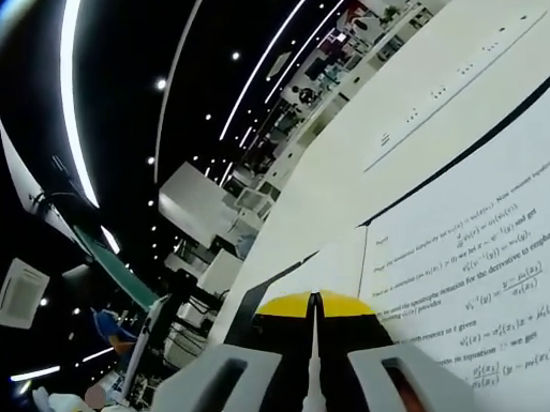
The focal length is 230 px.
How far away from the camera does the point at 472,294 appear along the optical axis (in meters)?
0.057

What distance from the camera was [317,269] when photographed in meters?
0.205

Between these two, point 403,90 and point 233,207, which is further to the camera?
point 233,207

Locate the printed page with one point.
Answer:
(517,255)

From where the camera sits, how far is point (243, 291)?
1.415 feet

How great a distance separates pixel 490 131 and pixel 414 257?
0.099 m

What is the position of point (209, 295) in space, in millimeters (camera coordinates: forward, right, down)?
(557, -181, 239)

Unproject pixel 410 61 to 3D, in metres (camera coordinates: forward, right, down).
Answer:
(0.363, 0.289, -0.326)

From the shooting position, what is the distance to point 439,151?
138 mm

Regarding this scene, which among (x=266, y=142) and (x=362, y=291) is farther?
(x=266, y=142)

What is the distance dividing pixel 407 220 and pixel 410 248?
0.074 ft

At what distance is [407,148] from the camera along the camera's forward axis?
7.39 inches

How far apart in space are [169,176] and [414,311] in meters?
5.242

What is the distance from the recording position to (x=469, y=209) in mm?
80

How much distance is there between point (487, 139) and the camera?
0.088 m

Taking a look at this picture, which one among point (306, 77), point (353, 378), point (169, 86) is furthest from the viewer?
point (306, 77)

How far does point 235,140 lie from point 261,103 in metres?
1.186

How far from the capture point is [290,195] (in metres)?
0.627
